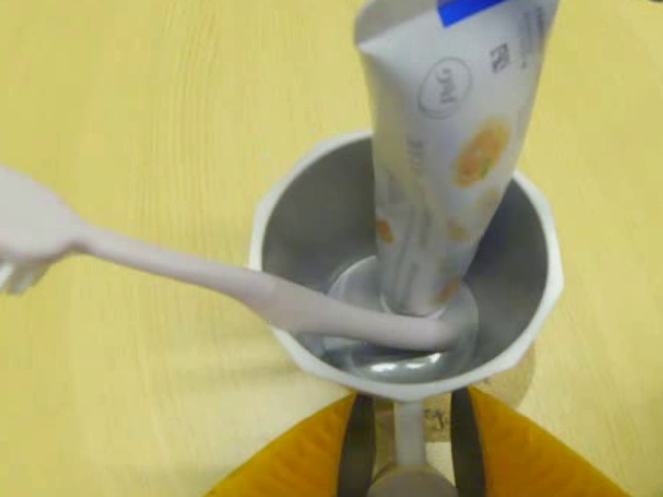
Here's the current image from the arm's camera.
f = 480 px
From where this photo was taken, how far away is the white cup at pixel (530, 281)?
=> 4.8 in.
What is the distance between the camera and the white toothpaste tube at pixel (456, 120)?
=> 3.0 in.
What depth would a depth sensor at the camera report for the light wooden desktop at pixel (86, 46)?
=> 12.8 in.
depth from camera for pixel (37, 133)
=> 11.4 in.
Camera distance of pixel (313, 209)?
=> 5.4 in.
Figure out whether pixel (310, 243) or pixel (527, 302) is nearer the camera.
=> Pixel (527, 302).
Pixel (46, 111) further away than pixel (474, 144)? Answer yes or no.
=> Yes.
